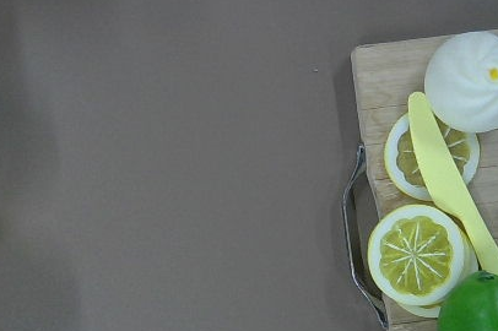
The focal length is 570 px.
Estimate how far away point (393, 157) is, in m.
0.351
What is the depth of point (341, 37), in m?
0.374
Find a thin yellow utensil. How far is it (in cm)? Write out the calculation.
Pixel: (445, 186)
Edge pixels: (441, 208), (469, 193)
Span in the image = √((469 - 441)² + (208 - 193)²) = 32 px
Real span ≈ 1.9 cm
Depth = focal length · real span / span in the image = 570 · 1.9 / 32 = 33.8 cm
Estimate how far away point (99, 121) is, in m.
0.372
